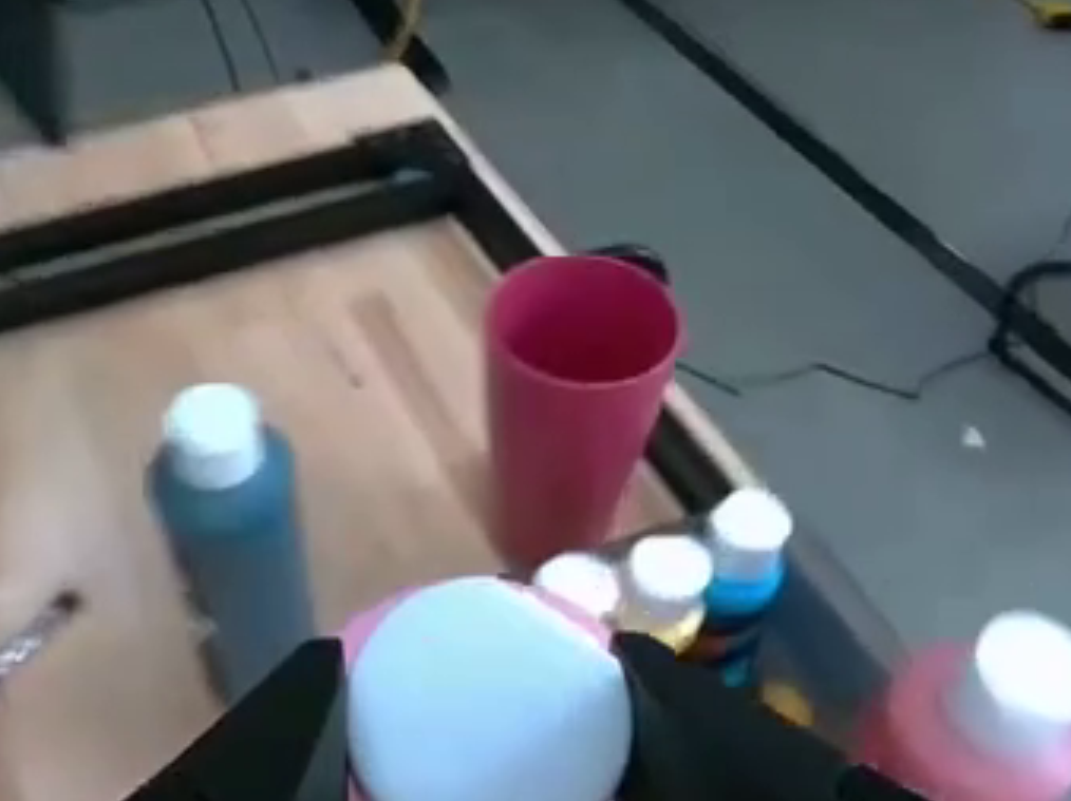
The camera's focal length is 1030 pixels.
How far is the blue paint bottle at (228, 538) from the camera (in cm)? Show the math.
Physical size ≈ 4.2 cm
Endpoints: (176, 557), (296, 515)
Apparent size = √((296 - 176)² + (557 - 515)²) = 127 px
Distance from the camera = focal length × physical size / apparent size = 1030 × 4.2 / 127 = 34.1 cm
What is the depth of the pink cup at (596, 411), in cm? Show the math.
Physical size ≈ 6.4 cm
Endpoints: (489, 411), (657, 411)
Apparent size = 657 - 489 = 168 px
Distance from the camera = focal length × physical size / apparent size = 1030 × 6.4 / 168 = 39.2 cm
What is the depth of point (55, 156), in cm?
69.2
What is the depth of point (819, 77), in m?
2.330
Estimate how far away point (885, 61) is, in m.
2.364
